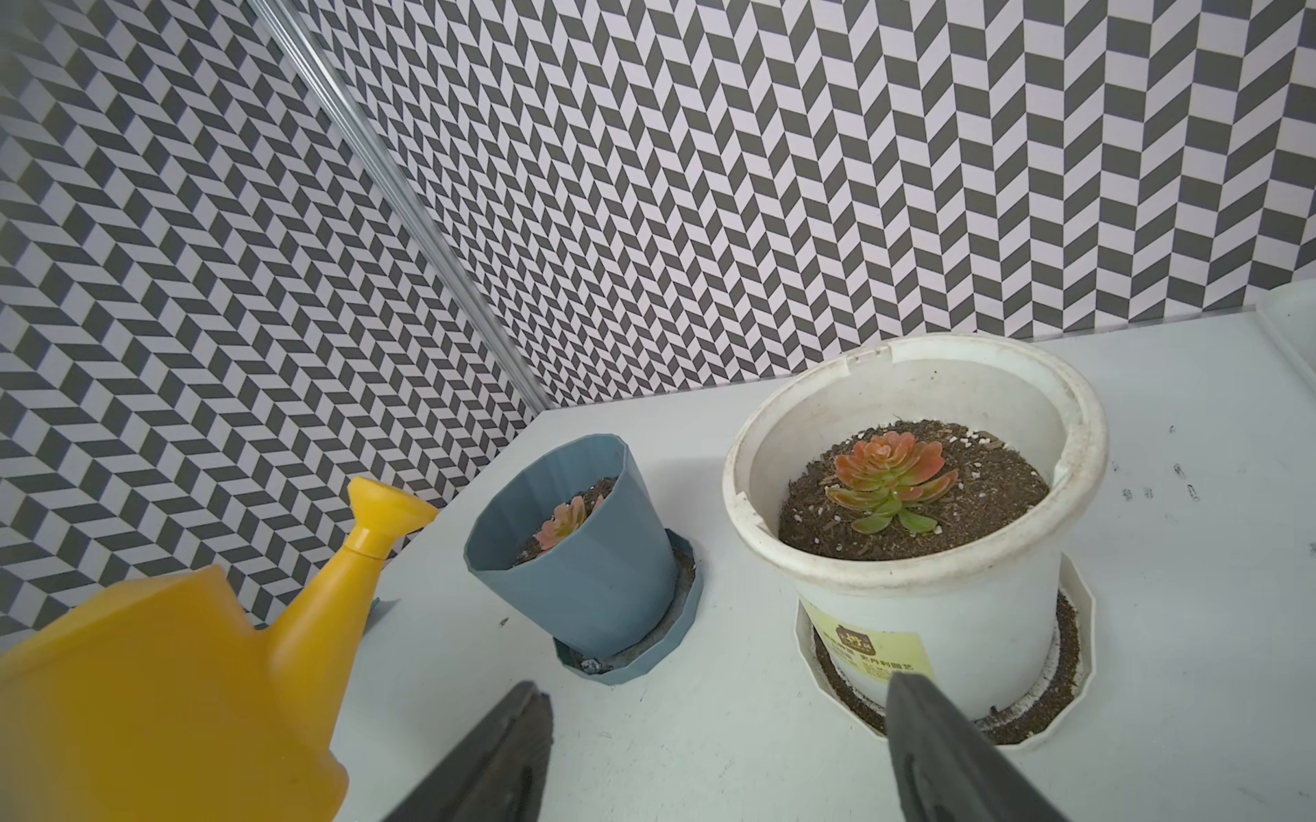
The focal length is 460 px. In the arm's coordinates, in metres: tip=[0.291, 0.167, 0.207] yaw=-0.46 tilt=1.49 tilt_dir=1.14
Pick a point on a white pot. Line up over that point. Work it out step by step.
White pot: pixel (924, 604)
Where the gripper would land: below the picture
Gap right in the picture ≈ 0.062 m
Gap up in the picture ≈ 0.061 m
Picture right, in the arm's axes = (cos(yaw), sin(yaw)) = (cos(-0.46), sin(-0.46)) = (0.896, -0.444)
Picture up, in the arm's axes = (-sin(yaw), cos(yaw)) = (0.444, 0.896)
Move = gap right * picture right + gap up * picture up = 0.062 * (0.896, -0.444) + 0.061 * (0.444, 0.896) = (0.083, 0.027) m
New position = tip + move = (0.291, 0.167) + (0.083, 0.027) = (0.374, 0.194) m
Distance to move = sqrt(0.083^2 + 0.027^2) = 0.087 m
Already lined up (within 0.02 m)? 0.087 >= 0.02, so no
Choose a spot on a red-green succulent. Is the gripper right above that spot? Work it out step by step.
Red-green succulent: pixel (887, 484)
Where the gripper would land: below the picture
Gap right in the picture ≈ 0.073 m
Gap up in the picture ≈ 0.136 m
Picture right, in the arm's axes = (cos(yaw), sin(yaw)) = (cos(-0.46), sin(-0.46)) = (0.896, -0.444)
Picture up, in the arm's axes = (-sin(yaw), cos(yaw)) = (0.444, 0.896)
Move = gap right * picture right + gap up * picture up = 0.073 * (0.896, -0.444) + 0.136 * (0.444, 0.896) = (0.126, 0.089) m
New position = tip + move = (0.291, 0.167) + (0.126, 0.089) = (0.417, 0.256) m
Distance to move = sqrt(0.126^2 + 0.089^2) = 0.154 m
Lined up (within 0.02 m)? 0.154 >= 0.02, so no
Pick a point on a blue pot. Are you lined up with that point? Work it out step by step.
Blue pot: pixel (591, 568)
Where the gripper would land: below the picture
Gap right in the picture ≈ -0.110 m
Gap up in the picture ≈ 0.155 m
Picture right, in the arm's axes = (cos(yaw), sin(yaw)) = (cos(-0.46), sin(-0.46)) = (0.896, -0.444)
Picture up, in the arm's axes = (-sin(yaw), cos(yaw)) = (0.444, 0.896)
Move = gap right * picture right + gap up * picture up = -0.110 * (0.896, -0.444) + 0.155 * (0.444, 0.896) = (-0.030, 0.188) m
New position = tip + move = (0.291, 0.167) + (-0.030, 0.188) = (0.261, 0.355) m
Distance to move = sqrt((-0.030)^2 + 0.188^2) = 0.190 m
Lined up (within 0.02 m)? 0.190 >= 0.02, so no
